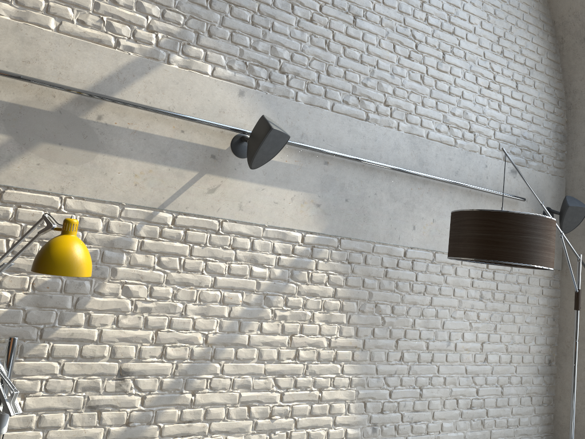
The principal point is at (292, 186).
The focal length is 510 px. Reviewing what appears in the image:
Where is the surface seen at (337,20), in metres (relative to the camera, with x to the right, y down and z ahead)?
(0.29, -1.09, 3.31)

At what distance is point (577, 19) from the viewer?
4.26 metres

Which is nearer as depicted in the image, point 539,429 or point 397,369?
point 397,369

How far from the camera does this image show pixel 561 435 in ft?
13.2

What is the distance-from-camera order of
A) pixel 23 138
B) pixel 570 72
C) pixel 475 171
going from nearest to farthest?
pixel 23 138
pixel 475 171
pixel 570 72

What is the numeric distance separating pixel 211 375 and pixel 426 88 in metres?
2.41

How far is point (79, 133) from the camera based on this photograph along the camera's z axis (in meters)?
2.50

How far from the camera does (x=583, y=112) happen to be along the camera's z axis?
431 centimetres

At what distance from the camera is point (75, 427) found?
2.42m

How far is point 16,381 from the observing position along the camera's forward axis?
2311mm

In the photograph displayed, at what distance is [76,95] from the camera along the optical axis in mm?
2508

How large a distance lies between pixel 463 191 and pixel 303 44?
5.35 feet

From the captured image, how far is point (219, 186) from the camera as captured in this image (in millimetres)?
2839

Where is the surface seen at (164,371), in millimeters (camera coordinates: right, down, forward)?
(-665, 961, 2633)

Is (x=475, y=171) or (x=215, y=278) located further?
(x=475, y=171)

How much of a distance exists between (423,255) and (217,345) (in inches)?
61.9

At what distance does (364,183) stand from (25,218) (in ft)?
6.50

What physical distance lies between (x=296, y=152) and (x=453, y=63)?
155 centimetres

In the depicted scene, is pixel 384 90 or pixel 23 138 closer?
pixel 23 138

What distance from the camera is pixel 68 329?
2.43 meters

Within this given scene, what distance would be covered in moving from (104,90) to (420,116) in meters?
2.14

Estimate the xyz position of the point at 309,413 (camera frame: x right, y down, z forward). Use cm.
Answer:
(10, 136, 304)

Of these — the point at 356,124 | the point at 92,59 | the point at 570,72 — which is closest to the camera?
the point at 92,59
